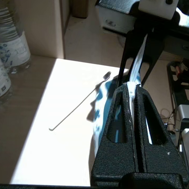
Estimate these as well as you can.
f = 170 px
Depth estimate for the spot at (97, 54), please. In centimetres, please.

About 162.3 centimetres.

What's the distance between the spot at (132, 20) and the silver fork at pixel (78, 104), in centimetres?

About 20.3 centimetres.

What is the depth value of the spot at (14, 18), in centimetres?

About 31.5 centimetres.

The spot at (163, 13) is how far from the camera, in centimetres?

About 16.7 centimetres.

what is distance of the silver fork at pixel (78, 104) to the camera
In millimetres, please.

About 347 millimetres.

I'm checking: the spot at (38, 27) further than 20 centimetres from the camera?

Yes.

